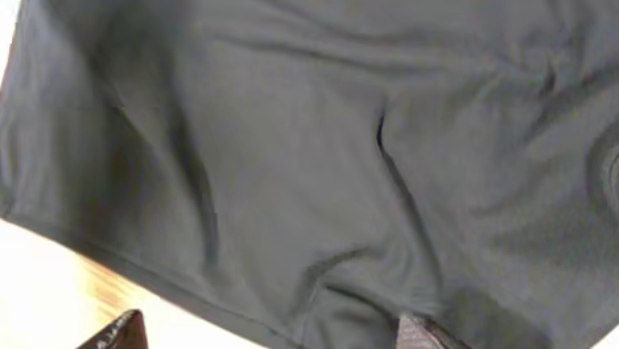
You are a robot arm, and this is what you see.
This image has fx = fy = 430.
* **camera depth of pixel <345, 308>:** 0.306m
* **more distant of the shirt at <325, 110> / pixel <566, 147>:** The shirt at <325, 110>
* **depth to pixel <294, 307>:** 0.319m
